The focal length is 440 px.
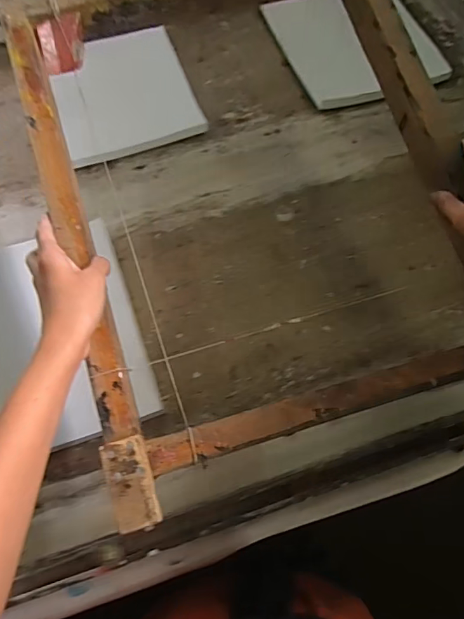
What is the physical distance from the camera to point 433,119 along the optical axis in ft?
1.513

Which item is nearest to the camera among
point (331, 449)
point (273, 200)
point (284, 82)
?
point (331, 449)

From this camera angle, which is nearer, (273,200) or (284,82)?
(273,200)

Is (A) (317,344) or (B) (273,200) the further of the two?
(B) (273,200)

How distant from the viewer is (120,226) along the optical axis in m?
0.600

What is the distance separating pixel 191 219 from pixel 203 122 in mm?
164

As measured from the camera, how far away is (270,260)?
22.64 inches

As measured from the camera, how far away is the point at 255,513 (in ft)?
1.295

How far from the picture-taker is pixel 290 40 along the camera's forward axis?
2.724 ft

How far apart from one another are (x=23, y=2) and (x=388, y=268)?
0.494 m

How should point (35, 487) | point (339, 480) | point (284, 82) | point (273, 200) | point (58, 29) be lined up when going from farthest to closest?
point (284, 82)
point (273, 200)
point (58, 29)
point (339, 480)
point (35, 487)

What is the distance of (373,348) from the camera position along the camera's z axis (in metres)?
0.513

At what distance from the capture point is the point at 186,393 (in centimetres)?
48.8

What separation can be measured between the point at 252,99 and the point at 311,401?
0.529 m

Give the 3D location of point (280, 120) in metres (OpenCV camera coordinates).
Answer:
(0.074, -0.271, 0.701)

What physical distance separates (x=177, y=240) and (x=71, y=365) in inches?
11.45

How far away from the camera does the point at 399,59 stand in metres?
0.489

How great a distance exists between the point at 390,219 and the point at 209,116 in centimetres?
30.9

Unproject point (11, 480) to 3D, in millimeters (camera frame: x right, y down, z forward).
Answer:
(-145, 115, 281)

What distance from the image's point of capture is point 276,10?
817mm

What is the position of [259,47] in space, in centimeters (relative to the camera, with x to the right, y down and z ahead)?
(4.7, -40.9, 77.2)

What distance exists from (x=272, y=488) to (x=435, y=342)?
0.867ft

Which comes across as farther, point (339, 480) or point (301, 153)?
point (301, 153)
